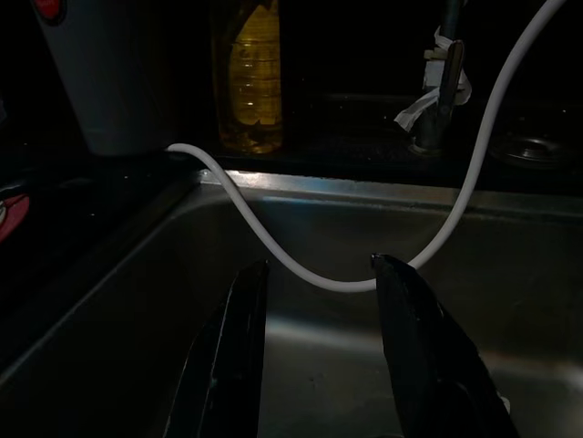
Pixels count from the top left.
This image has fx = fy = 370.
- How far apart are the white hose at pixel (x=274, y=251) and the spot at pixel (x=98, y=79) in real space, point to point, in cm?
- 24.1 centimeters.
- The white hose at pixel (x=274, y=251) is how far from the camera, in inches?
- 14.8 inches.
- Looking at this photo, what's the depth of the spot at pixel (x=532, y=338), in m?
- 0.391 meters.
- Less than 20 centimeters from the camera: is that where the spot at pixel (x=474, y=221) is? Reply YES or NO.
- NO.
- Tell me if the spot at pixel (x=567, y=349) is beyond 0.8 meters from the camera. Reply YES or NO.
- NO.
